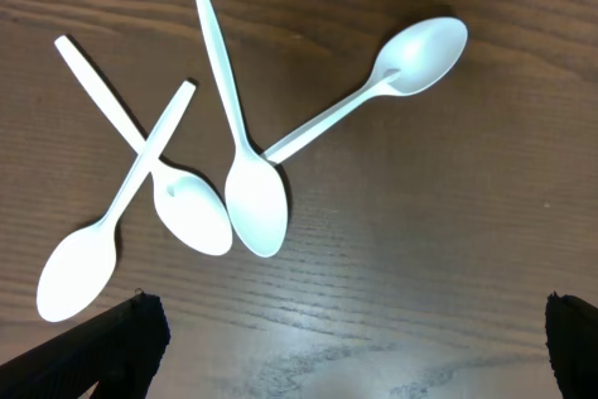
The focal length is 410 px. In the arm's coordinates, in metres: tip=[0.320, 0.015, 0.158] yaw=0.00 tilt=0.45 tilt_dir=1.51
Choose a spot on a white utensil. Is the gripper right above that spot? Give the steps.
White utensil: pixel (77, 270)
Spot straight below the gripper: (343, 224)
Offset right in the image ~ -0.166 m
Offset up in the image ~ -0.030 m
Image right, in the arm's axes = (cos(yaw), sin(yaw)) = (cos(0.00), sin(0.00)) = (1.000, 0.000)
Image up, in the arm's axes = (-sin(yaw), cos(yaw)) = (0.000, 1.000)
Move = offset right * image right + offset up * image up = -0.166 * (1.000, 0.000) + (-0.030) * (0.000, 1.000) = (-0.166, -0.030) m
Target = tip + move = (0.320, 0.015) + (-0.166, -0.030) = (0.154, -0.015) m
Length of the move = sqrt((-0.166)**2 + (-0.030)**2) = 0.169 m
Lined up (within 0.02 m)? 0.169 >= 0.02, so no
